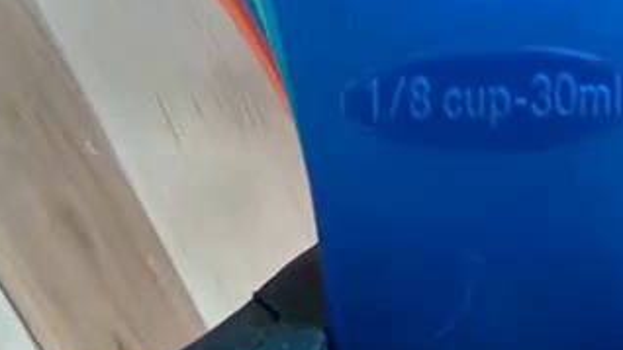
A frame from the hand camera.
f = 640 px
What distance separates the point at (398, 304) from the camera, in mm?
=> Approx. 66 millimetres
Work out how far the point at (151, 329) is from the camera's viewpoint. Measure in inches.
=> Approx. 6.9 inches
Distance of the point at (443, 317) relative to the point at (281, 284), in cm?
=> Approx. 2.2 centimetres
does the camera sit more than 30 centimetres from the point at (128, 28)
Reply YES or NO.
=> NO
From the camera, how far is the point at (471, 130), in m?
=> Approx. 0.059 metres
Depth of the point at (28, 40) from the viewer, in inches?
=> Approx. 6.3 inches
